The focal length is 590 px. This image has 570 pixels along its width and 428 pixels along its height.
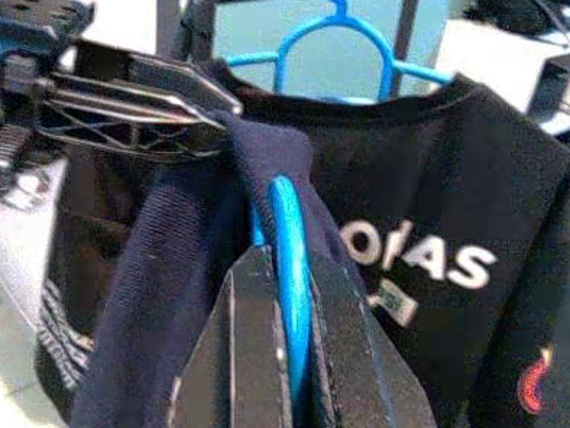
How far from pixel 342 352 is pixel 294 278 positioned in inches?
0.51

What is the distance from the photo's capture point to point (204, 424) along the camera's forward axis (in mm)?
69

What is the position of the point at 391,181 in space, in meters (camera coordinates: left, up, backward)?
(-0.069, 0.022, -0.389)

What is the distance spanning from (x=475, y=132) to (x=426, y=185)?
1.79 inches

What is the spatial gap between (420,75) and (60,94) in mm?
228

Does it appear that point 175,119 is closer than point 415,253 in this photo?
Yes

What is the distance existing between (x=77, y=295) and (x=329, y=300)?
389mm

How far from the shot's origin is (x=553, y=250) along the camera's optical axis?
388 mm

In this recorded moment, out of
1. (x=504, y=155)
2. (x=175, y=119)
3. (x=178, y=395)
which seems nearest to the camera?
(x=178, y=395)

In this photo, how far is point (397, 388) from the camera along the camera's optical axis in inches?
2.94

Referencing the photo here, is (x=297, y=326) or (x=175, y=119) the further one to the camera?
(x=175, y=119)

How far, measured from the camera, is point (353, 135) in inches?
14.74

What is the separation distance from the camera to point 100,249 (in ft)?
1.365

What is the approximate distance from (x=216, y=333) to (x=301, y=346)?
1.2 centimetres

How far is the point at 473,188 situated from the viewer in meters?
0.382

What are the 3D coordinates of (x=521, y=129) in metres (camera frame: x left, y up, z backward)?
(-0.143, 0.052, -0.364)

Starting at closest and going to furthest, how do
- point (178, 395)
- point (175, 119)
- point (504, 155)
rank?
point (178, 395) < point (175, 119) < point (504, 155)

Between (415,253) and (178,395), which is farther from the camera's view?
(415,253)

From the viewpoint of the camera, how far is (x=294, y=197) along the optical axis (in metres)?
0.100

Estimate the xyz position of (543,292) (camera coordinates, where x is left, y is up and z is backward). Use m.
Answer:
(-0.169, -0.051, -0.402)

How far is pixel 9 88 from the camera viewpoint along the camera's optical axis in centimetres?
20.1

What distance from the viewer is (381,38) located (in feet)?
1.143
